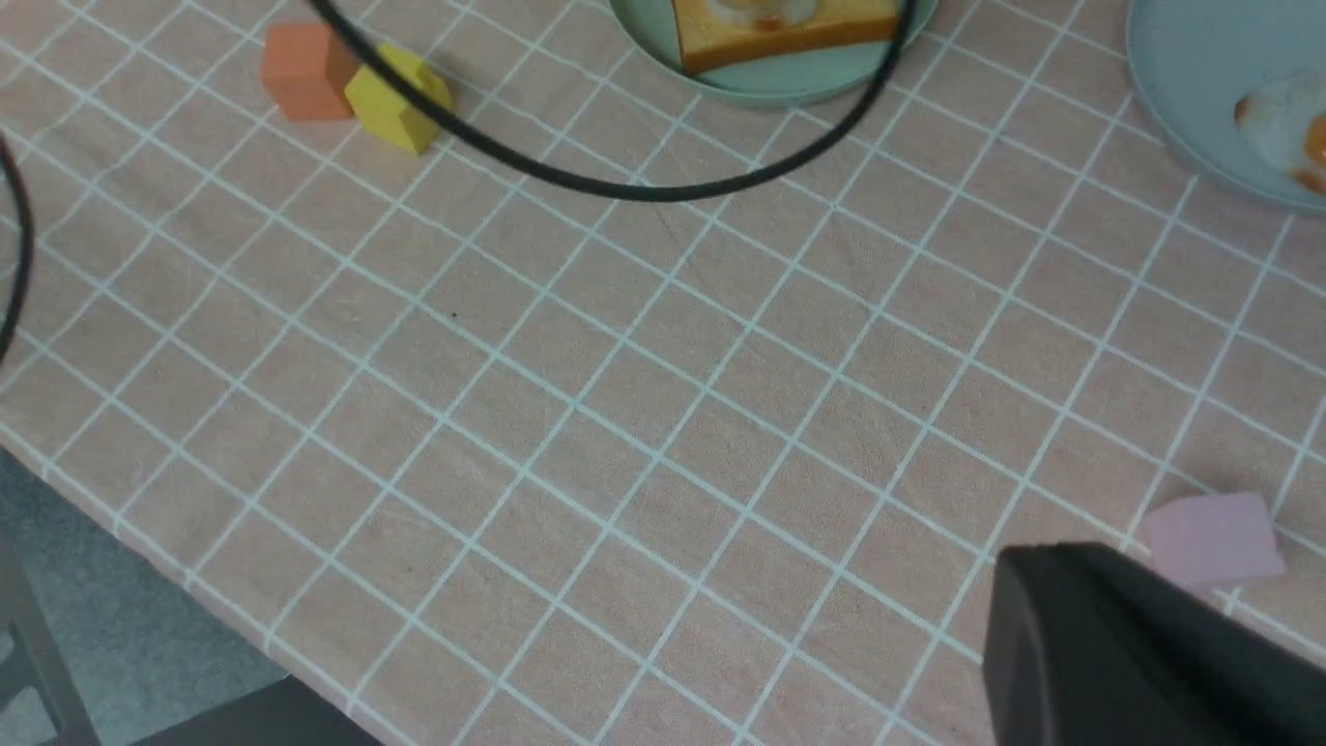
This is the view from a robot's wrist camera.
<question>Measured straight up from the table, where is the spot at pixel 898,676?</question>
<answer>Its height is 0.0 cm.</answer>
